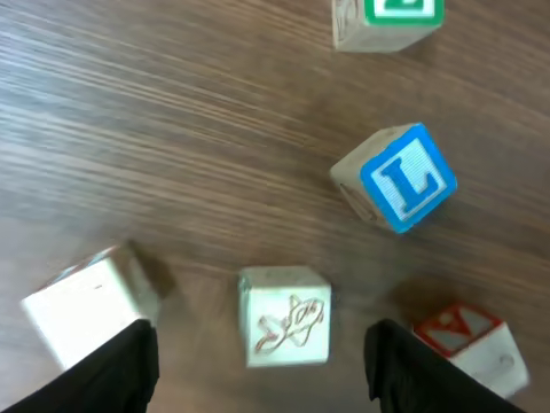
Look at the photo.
**What is the distance between the green cube @ [387, 17] and the red-faced cube @ [469, 343], measured point to point? (Unit: centimetres) Just the number.**
12.8

**Quick one: depth of the red-faced cube @ [469, 343]? (Unit: centimetres) Just the number.**
14.9

**how far away is the brown squiggle @ [287, 322] from the plain white cube @ [88, 309]
(Unit: centimetres) Just the number.**
6.8

**What distance is the spot at pixel [507, 239] from the camera at? (Unit: centimetres) Just the number.**
18.3

